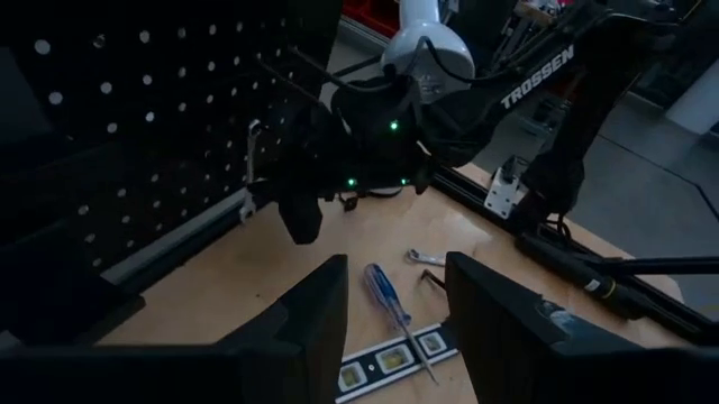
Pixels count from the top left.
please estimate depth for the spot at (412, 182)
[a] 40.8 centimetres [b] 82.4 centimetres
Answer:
[a] 40.8 centimetres
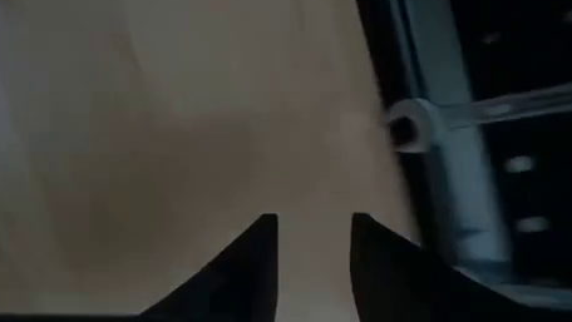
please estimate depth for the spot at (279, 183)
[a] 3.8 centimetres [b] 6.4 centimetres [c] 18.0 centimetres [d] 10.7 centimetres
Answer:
[c] 18.0 centimetres
